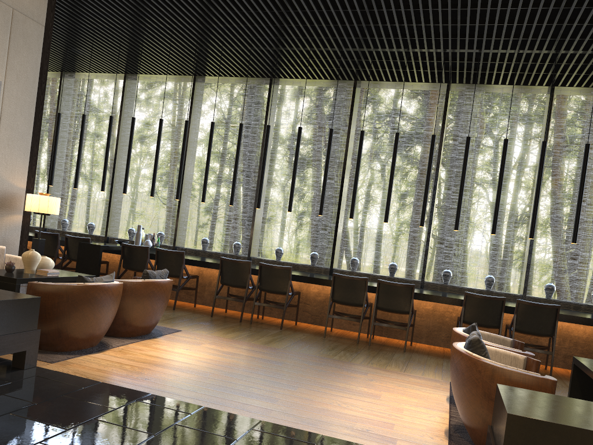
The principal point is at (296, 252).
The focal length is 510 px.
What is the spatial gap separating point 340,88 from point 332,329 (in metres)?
17.0

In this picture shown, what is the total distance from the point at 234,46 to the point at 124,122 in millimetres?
3331

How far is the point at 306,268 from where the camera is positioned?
28.8 ft

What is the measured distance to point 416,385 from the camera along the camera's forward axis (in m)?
4.66

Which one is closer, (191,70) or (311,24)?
(311,24)

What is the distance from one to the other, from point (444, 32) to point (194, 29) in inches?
136

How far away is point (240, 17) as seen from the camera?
673cm

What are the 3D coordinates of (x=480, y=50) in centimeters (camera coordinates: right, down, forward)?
(246, -269, 683)

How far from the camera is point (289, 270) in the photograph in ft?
22.1

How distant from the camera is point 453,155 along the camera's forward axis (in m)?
8.09

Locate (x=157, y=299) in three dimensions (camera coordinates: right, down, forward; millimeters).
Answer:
(-1381, 462, 5105)

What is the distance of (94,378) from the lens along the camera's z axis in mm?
3663

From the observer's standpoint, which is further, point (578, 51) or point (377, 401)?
point (578, 51)

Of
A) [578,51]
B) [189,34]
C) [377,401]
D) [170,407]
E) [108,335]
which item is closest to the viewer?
[170,407]

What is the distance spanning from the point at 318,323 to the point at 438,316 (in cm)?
167

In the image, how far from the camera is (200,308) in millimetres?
7583

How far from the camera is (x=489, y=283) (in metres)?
7.95

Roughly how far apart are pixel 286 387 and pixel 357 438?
1025mm

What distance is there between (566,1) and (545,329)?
366 centimetres

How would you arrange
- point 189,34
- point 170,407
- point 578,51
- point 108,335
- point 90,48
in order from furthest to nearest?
1. point 90,48
2. point 189,34
3. point 578,51
4. point 108,335
5. point 170,407

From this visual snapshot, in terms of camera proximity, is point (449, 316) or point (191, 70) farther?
point (191, 70)

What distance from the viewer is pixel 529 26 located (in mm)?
6352

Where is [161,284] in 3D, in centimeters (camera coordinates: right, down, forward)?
(-134, 32, 512)
